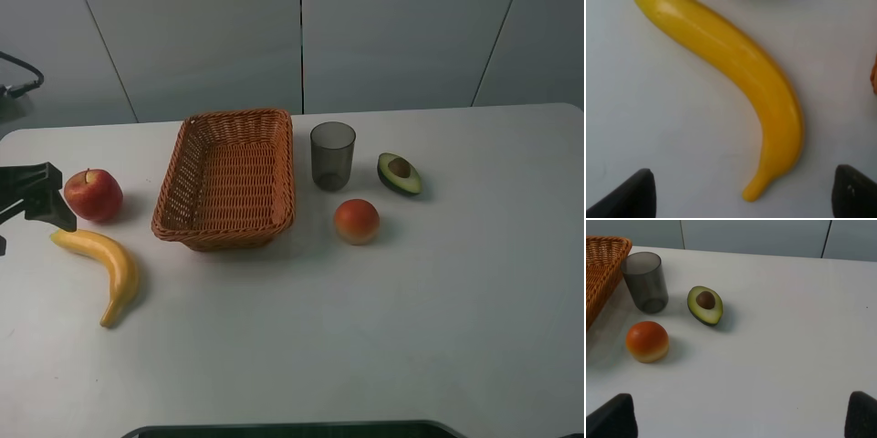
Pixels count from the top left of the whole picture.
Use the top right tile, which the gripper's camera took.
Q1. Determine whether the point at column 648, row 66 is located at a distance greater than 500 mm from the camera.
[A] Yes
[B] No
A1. B

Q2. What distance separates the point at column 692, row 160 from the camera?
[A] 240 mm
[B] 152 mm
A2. A

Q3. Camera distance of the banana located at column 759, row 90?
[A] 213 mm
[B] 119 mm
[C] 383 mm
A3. A

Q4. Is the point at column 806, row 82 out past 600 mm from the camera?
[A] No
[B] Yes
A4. A

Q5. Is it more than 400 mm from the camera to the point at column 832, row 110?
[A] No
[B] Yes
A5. A

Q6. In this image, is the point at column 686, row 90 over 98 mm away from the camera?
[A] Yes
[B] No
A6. A

